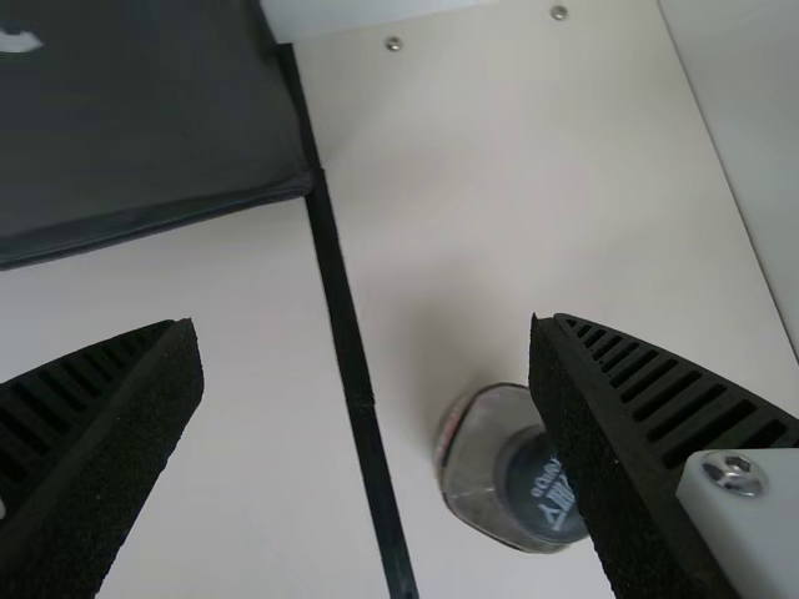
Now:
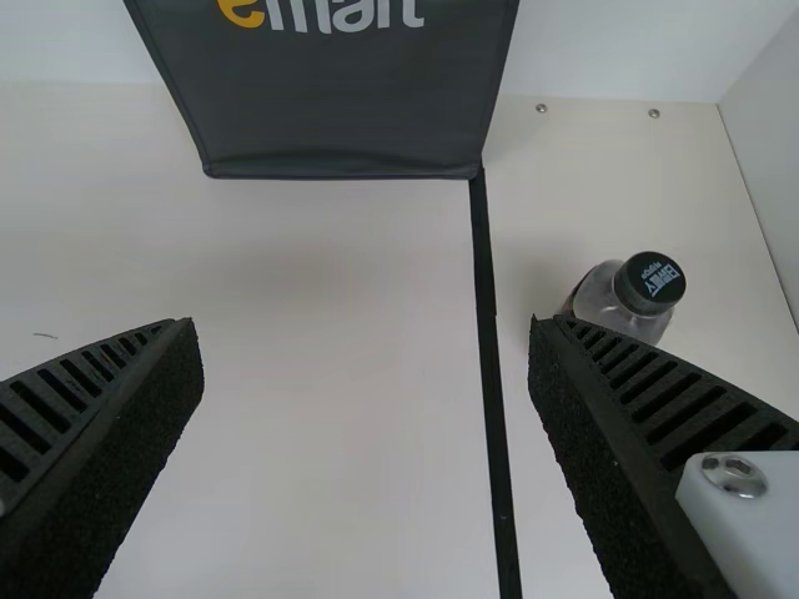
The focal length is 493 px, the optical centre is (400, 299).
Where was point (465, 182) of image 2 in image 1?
[299, 201]
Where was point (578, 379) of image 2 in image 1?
on the gripper
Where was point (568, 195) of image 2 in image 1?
[451, 182]
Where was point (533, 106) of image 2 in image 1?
[381, 43]
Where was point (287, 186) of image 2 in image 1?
[44, 271]
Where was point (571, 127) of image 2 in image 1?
[441, 66]
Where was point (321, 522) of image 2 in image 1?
out of view
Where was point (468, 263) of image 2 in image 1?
[324, 330]
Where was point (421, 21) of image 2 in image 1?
[29, 39]
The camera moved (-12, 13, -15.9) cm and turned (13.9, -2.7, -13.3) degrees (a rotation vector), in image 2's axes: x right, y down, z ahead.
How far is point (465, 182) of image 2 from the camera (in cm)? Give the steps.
Match in image 1: (299, 201)
Lens distortion: small
Corrected for the turn = (299, 201) rotated by (-13.9, 2.7, 13.3) degrees = (336, 304)
Shift in x = 336 - 465 = -129 px
Pixels from centre = 336 - 400 = -64 px
Depth = (focal length * move right - pixels from centre * move ahead) / shift = (493 * (-12) - (-64) * (-15.9)) / (-129) = (-5916 - 1017.6) / (-129) = -6933.6 / (-129) = 53.7 cm
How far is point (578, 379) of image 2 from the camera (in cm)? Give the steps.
Match in image 1: it moves with the camera, so can't triangulate
Depth by eye ~ 9.0 cm
